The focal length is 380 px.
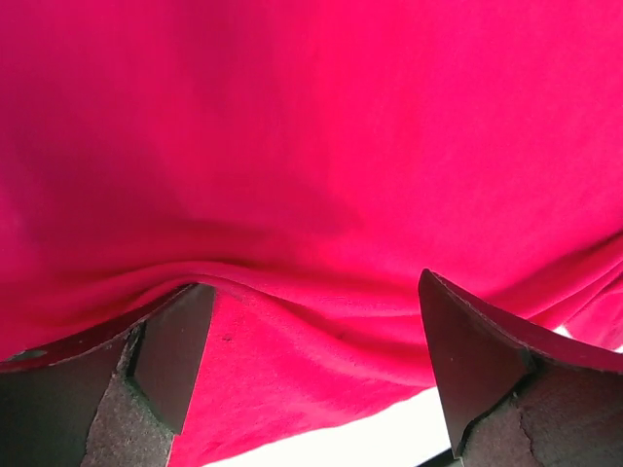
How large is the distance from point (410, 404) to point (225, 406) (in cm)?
15.1

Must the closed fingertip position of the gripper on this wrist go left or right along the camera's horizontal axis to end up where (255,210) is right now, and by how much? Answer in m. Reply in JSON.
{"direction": "left", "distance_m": 0.022}

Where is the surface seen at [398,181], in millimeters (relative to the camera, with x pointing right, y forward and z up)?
(37, 172, 24)

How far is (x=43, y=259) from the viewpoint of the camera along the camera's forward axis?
4.75 inches

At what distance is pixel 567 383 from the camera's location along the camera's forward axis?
61 mm

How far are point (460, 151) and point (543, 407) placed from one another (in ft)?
0.455

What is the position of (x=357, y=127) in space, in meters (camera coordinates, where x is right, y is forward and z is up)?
(0.016, 0.150, 0.042)

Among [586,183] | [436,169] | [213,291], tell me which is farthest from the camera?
[586,183]

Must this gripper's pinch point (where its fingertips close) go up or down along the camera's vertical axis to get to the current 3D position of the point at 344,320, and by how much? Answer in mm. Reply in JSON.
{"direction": "down", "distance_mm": 25}

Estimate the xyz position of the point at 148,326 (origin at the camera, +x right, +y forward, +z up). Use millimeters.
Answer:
(-42, 94, -23)

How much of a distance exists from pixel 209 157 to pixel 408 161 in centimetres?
8.7

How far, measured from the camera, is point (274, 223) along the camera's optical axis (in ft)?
0.508

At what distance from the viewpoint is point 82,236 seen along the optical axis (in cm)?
12.3

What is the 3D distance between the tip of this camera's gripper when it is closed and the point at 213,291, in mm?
39

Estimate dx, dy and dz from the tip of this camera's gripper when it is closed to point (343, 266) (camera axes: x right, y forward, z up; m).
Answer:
(0.014, 0.028, 0.004)

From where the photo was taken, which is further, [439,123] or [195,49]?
[439,123]

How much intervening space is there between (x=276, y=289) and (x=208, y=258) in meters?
0.032

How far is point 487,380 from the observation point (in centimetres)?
8.9

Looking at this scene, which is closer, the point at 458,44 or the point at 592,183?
the point at 458,44

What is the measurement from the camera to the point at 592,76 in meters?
0.200

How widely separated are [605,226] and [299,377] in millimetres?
237

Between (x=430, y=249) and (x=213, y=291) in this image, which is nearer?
(x=213, y=291)

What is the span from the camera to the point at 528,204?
0.222m

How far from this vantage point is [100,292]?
131 mm

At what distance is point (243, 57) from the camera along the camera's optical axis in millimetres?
119

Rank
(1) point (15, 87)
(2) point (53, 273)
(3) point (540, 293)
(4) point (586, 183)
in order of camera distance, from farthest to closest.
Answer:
1. (3) point (540, 293)
2. (4) point (586, 183)
3. (2) point (53, 273)
4. (1) point (15, 87)

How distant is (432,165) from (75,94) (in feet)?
0.464
